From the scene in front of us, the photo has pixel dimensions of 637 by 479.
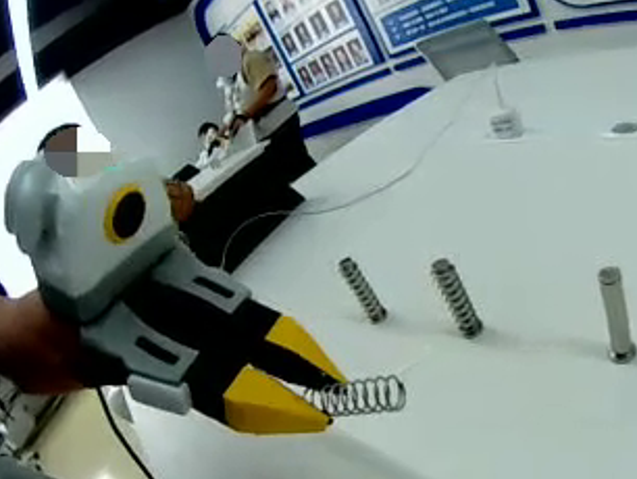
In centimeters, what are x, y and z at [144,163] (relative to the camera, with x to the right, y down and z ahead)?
(-8.9, -4.0, 20.6)

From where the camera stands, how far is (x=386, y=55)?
9.510ft

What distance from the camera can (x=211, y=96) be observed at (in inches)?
181.68

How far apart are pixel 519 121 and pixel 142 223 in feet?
1.678

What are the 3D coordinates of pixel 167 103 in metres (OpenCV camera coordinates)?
(-1.689, -1.486, 4.391)

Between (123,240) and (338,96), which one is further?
(338,96)

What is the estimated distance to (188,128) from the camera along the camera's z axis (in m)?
4.516

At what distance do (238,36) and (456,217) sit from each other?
13.904ft

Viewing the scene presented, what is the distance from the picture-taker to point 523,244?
0.328 m

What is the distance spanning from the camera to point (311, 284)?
1.577 ft

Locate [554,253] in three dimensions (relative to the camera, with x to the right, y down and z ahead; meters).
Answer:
(0.177, 0.006, 0.297)

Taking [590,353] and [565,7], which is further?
[565,7]

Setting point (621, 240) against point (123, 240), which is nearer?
point (123, 240)

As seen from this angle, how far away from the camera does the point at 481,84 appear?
0.976m

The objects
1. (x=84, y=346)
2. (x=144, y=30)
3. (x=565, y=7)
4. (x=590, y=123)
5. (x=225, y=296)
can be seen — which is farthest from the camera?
(x=144, y=30)

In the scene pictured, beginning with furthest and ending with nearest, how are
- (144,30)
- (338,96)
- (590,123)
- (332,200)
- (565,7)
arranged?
(144,30) > (338,96) > (565,7) > (332,200) > (590,123)

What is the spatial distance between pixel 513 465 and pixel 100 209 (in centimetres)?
22.9

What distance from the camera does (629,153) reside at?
0.370 m

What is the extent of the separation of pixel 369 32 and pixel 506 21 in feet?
3.484

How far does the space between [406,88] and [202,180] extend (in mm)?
1502

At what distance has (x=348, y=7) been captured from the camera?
286.6 cm

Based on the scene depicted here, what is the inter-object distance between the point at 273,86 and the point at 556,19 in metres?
1.573

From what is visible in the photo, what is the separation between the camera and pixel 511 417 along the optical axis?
0.201 meters
